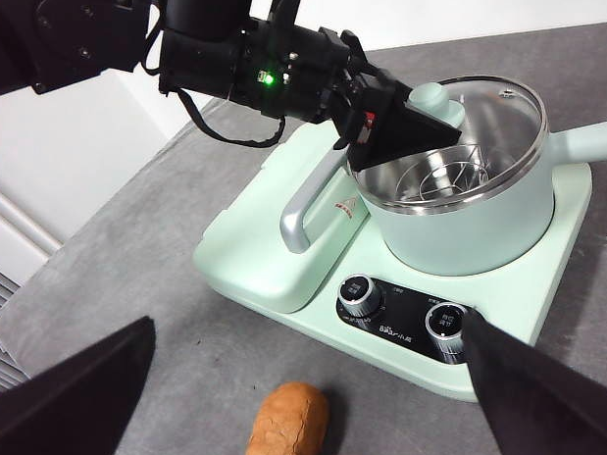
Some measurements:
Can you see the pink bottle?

nope

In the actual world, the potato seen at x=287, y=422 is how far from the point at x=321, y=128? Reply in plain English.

Around 355 millimetres.

